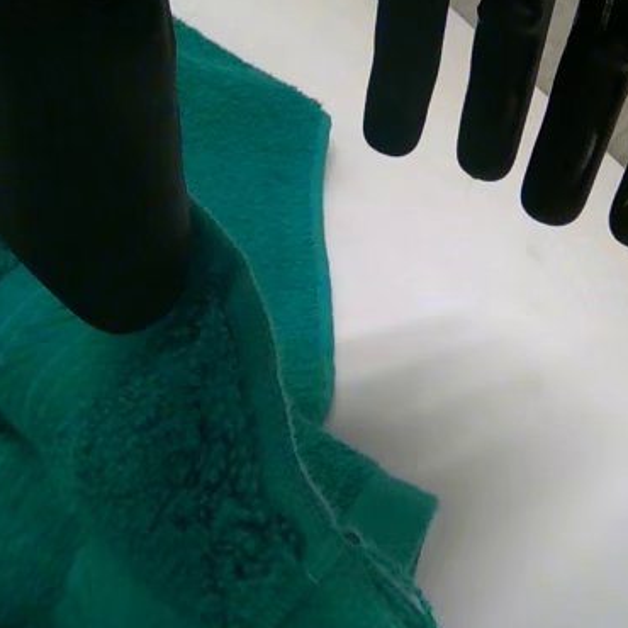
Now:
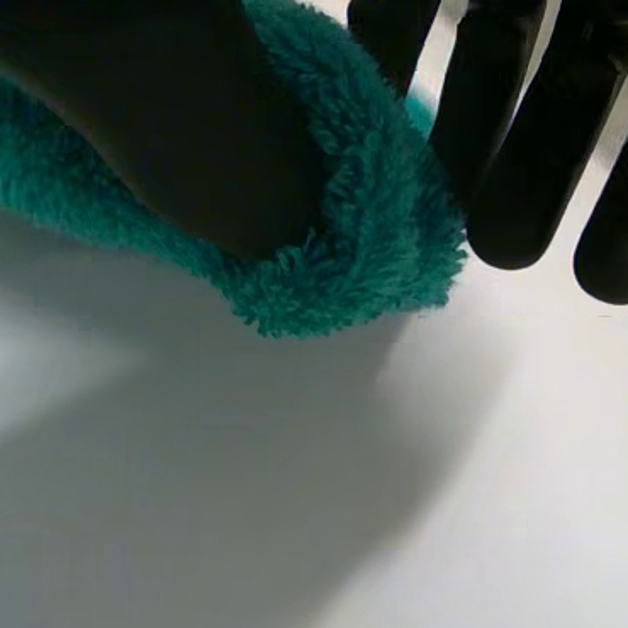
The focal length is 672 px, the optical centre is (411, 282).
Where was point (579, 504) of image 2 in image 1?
out of view
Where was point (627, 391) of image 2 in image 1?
out of view
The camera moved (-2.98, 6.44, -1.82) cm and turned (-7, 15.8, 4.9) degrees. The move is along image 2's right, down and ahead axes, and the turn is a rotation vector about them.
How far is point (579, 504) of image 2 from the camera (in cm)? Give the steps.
In image 1: out of view, so can't triangulate
Depth by eye ≈ 29.3 cm
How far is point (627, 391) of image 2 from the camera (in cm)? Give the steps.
In image 1: out of view, so can't triangulate
Depth by eye ≈ 36.9 cm
